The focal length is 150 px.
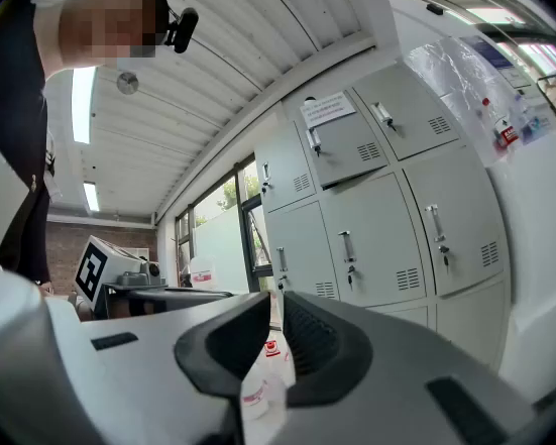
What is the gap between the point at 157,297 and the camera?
0.107 m

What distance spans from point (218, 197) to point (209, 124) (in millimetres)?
1310

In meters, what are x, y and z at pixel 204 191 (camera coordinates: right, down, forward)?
(-1.517, -0.643, 2.916)

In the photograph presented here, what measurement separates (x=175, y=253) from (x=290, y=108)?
13.655 ft

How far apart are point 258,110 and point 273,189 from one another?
4.520ft

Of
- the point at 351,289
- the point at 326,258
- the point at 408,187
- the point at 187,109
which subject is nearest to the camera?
the point at 408,187

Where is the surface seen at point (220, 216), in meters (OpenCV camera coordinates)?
(-0.996, -0.104, 2.538)

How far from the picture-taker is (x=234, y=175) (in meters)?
2.335

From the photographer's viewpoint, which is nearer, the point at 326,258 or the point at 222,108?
the point at 326,258

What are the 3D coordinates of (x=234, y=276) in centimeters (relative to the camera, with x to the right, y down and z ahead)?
(-65.3, 82.7, 218.7)

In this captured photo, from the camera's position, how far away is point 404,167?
0.406m

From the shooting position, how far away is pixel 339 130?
52.8 centimetres

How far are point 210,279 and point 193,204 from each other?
2.434 meters

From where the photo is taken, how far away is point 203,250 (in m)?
2.814

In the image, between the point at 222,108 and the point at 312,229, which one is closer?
the point at 312,229

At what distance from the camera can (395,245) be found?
1.360ft

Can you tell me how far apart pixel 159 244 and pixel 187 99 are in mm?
3951

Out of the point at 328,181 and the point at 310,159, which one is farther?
the point at 310,159

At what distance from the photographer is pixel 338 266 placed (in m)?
0.522

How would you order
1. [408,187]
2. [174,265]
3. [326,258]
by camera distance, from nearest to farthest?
[408,187] → [326,258] → [174,265]

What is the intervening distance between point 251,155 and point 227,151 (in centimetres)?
37.9

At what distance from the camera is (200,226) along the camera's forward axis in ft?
9.732

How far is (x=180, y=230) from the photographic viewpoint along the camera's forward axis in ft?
12.021
